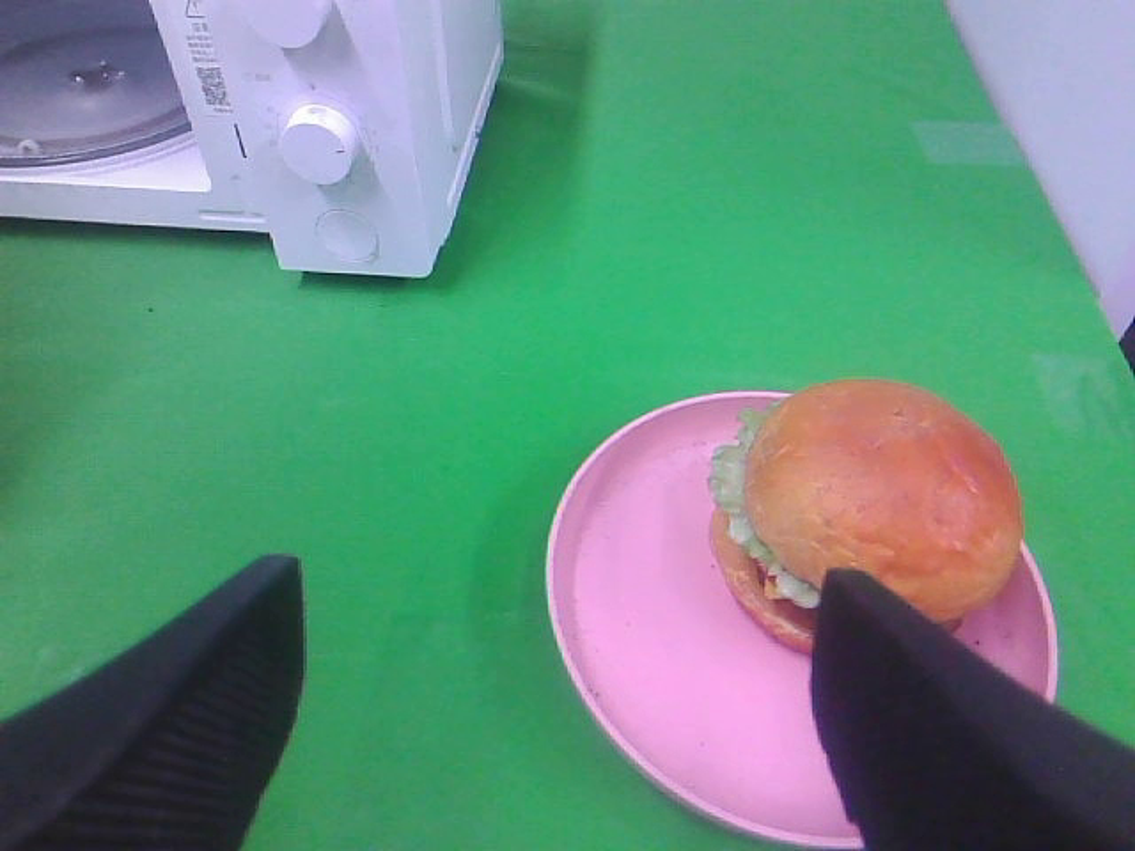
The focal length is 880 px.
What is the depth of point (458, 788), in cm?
34.1
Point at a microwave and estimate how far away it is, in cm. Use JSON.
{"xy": [382, 124], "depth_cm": 45.2}
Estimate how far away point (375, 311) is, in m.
0.53
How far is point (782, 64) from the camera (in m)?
0.72
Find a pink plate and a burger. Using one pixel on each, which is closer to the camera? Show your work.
Pink plate: at (658, 619), depth ≈ 38.2 cm
Burger: at (880, 507), depth ≈ 31.8 cm
Depths: 31.8 < 38.2
Closer: burger
